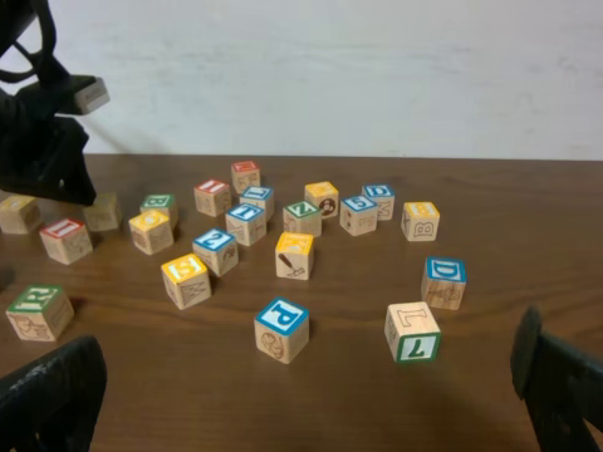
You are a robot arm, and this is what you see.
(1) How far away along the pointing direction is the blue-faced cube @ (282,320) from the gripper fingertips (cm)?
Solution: 16
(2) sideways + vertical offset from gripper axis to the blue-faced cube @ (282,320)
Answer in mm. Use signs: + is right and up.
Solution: (-17, -110)
